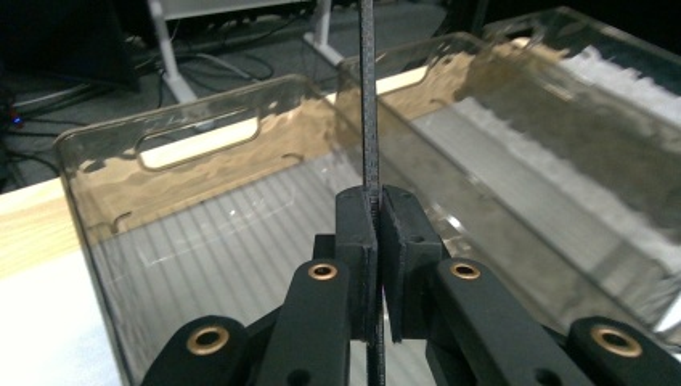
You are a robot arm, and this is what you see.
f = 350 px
At what distance from the camera does point (371,147) appear? A rough figure will do. Tell me briefly. -> Point (371,147) sits about 11 cm away.
Tell me if point (4,137) is beyond 300 cm from the camera. True or false? -> False
I'm trying to figure out if point (224,81) or point (508,97) is closer to the camera. Which? Tell me briefly. -> Point (508,97) is closest.
Could you check which is nearer to the camera, point (81,68) or point (305,272)? Tell me briefly. -> Point (305,272) is closest.
From this vantage point, how far off is point (188,164)? A rough figure will do. Tell me briefly. -> Somewhere near 25 cm.
